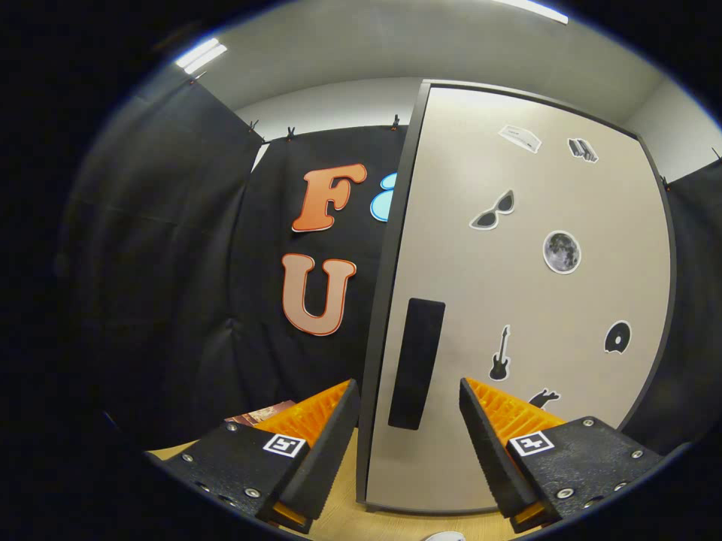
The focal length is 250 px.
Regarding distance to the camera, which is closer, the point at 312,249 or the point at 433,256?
the point at 433,256

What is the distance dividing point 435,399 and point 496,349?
0.08 m

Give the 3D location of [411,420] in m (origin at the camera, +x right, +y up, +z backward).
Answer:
(0.041, -0.169, -0.196)

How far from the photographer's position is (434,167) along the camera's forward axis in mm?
222

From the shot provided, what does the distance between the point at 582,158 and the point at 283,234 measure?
919 millimetres

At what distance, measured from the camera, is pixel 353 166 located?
0.89 meters

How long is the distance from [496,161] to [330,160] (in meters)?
0.88

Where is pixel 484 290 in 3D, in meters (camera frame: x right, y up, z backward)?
(0.106, -0.020, -0.193)

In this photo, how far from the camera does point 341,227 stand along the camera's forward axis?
0.83 metres

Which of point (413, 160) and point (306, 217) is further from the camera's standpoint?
point (306, 217)

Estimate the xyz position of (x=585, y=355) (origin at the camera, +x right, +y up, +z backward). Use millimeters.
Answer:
(213, -96, -151)

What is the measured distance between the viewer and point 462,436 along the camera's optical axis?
178mm

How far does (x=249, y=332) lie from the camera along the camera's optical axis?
34.11 inches

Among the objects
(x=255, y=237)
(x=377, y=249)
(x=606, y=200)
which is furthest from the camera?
(x=255, y=237)

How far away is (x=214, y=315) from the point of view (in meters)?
0.85

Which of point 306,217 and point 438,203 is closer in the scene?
point 438,203

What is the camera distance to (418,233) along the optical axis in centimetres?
21.8

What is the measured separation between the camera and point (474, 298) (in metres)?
0.20

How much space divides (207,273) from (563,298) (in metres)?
1.06

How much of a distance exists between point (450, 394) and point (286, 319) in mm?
734

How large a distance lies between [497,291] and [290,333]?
2.507 ft

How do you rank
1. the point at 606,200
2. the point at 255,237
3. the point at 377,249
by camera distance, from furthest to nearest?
1. the point at 255,237
2. the point at 377,249
3. the point at 606,200

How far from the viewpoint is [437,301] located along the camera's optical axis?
20.5 cm
